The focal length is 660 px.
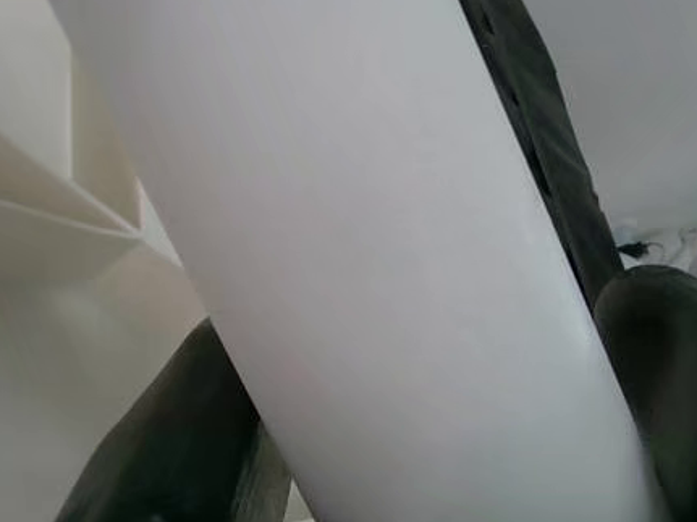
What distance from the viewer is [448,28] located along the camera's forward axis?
0.211ft

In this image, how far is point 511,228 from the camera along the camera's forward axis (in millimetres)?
60

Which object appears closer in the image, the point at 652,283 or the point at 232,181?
the point at 232,181

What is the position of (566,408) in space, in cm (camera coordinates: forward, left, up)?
(5.9, -2.0, -1.4)

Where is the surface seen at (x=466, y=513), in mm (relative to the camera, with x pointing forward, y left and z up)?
(58, -11, -23)

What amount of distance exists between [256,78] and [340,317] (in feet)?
0.073

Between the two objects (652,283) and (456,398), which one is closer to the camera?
(456,398)

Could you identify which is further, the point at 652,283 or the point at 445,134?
the point at 652,283

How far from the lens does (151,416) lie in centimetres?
6.3

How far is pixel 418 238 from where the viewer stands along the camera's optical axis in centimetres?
5.8

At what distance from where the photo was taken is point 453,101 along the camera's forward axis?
6.1 centimetres

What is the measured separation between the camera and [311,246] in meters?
0.058

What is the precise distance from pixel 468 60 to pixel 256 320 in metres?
0.033

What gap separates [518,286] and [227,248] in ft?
0.089

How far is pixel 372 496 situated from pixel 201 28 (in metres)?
0.045

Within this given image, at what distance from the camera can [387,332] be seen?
58 millimetres

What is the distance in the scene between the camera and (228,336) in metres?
0.065

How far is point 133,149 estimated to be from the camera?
0.215 ft

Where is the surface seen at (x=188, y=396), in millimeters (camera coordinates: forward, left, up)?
(65, 15, -13)
